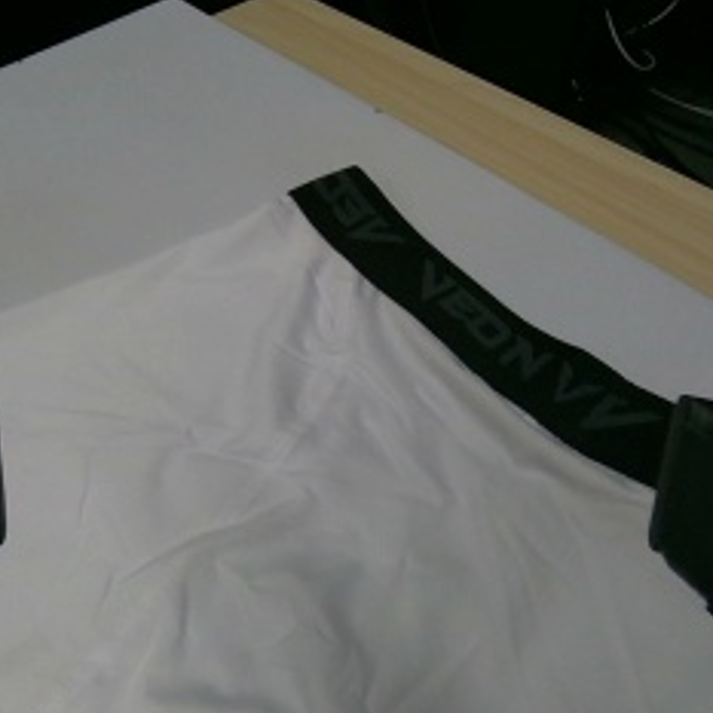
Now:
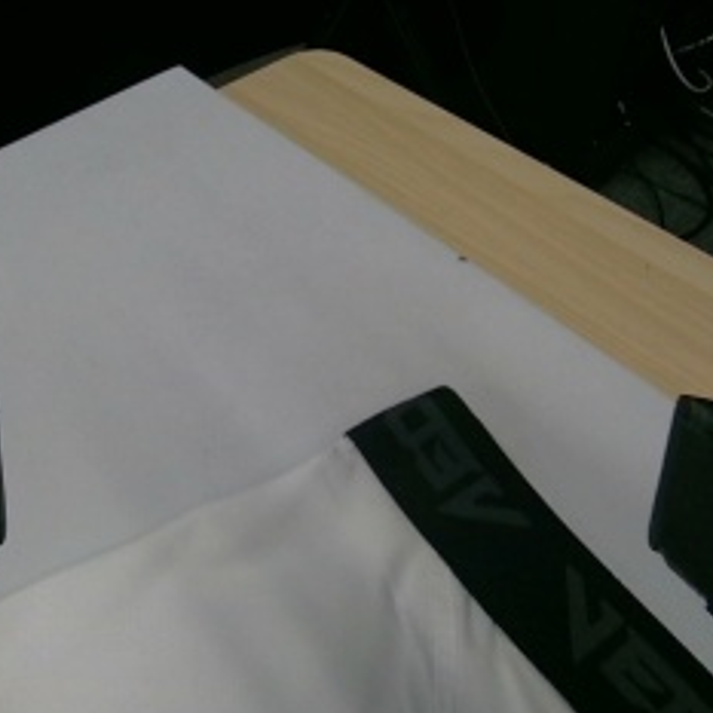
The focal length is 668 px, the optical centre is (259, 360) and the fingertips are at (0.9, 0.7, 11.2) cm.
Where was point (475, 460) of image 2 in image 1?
[373, 209]
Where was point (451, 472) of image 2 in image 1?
[355, 215]
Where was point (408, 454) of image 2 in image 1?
[327, 206]
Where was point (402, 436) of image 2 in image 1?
[325, 195]
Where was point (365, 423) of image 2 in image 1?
[300, 188]
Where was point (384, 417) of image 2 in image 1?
[313, 185]
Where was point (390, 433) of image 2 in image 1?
[317, 193]
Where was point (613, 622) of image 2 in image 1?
[450, 284]
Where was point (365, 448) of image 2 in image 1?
[300, 201]
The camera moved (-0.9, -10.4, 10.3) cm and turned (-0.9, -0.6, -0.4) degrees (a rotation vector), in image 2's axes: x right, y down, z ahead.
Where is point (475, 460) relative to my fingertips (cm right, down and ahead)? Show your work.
Match in image 1: (373, 209)
Lens distortion: small
With the camera's turn undone = (373, 209) rotated by (0.9, 0.6, 0.4) degrees = (382, 198)
Shift in y = 198 - 460 = -262 px
Pixels from centre = 198 - 360 = -162 px
Depth = (focal length · move down - pixels from centre · move ahead) / shift = (668 · (-10.4) - (-162) · 10.3) / (-262) = (-6947.2 - (-1668.6)) / (-262) = -5278.6 / (-262) = 20.1 cm
Right of the camera = (x - centre x) · depth / focal length = (475 - 259) · 20.1 / 668 = 6.5 cm
Down from the camera = (y - centre y) · depth / focal length = (460 - 360) · 20.1 / 668 = 3.0 cm
Offset = (right, down, depth) - fingertips = (6.5, 3.0, 20.1) - (0.9, 0.7, 11.2) = (5.6, 2.3, 8.9) cm
Between the fingers? no
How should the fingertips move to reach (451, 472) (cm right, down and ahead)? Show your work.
Match in image 1: (355, 215)
Lens distortion: small
With the camera's turn undone = (355, 215) rotated by (0.9, 0.6, 0.4) degrees = (364, 204)
Shift in y = 204 - 472 = -268 px
Pixels from centre = 204 - 360 = -156 px
Depth = (focal length · move down - pixels from centre · move ahead) / shift = (668 · (-10.4) - (-156) · 10.3) / (-268) = (-6947.2 - (-1606.8)) / (-268) = -5340.4 / (-268) = 19.9 cm
Right of the camera = (x - centre x) · depth / focal length = (451 - 259) · 19.9 / 668 = 5.7 cm
Down from the camera = (y - centre y) · depth / focal length = (472 - 360) · 19.9 / 668 = 3.3 cm
Offset = (right, down, depth) - fingertips = (5.7, 3.3, 19.9) - (0.9, 0.7, 11.2) = (4.8, 2.6, 8.7) cm
Between the fingers? no
